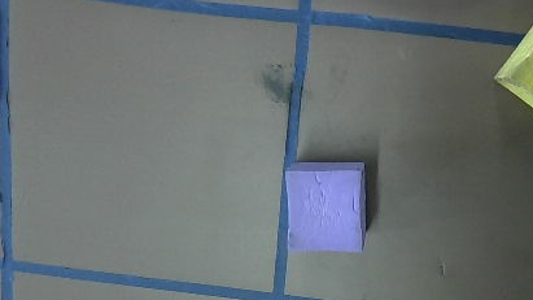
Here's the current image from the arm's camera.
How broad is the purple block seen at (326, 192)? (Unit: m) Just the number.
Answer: 0.057
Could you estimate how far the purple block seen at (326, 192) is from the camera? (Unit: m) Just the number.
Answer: 0.443
